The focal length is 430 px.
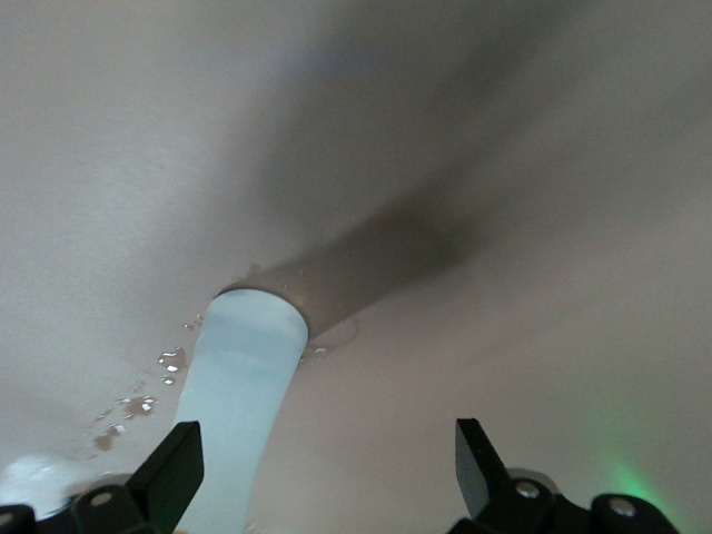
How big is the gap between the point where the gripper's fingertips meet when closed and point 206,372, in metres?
0.117

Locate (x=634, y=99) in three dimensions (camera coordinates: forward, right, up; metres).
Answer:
(0.180, 0.116, 0.071)

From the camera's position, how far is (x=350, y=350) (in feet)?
1.030

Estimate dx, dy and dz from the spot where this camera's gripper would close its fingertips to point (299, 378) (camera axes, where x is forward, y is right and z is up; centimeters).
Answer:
(18.2, -3.6, -2.9)

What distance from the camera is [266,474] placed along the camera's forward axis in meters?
0.483

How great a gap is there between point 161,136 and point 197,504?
0.179m

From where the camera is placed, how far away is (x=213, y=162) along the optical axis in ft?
0.725

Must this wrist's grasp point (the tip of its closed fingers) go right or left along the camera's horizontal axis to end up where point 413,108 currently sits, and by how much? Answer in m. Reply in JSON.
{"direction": "right", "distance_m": 0.035}

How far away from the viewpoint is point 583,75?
175 millimetres

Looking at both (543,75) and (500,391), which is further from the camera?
(500,391)

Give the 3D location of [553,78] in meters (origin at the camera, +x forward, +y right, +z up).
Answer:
(0.178, 0.081, 0.079)

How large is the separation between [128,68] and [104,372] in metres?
0.278

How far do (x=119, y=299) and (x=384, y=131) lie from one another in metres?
0.225

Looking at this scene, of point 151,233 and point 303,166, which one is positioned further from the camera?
point 151,233

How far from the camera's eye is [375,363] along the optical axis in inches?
12.65

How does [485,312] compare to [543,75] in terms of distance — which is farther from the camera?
[485,312]

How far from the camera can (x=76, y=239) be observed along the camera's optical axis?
268 millimetres

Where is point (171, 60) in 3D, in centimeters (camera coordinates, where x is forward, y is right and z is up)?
(18.9, -8.3, 9.2)

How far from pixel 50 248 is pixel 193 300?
94 millimetres

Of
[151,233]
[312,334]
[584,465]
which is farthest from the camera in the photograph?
[584,465]

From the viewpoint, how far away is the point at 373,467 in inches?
17.38

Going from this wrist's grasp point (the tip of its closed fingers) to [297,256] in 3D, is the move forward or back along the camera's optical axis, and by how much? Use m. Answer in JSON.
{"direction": "forward", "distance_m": 0.095}

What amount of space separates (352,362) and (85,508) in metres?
0.231

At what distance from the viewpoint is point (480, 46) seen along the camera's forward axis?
0.172 meters

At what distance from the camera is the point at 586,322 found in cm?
27.0

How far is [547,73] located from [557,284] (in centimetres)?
12.3

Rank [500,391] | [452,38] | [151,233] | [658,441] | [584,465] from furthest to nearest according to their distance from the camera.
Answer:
[584,465] → [658,441] → [500,391] → [151,233] → [452,38]
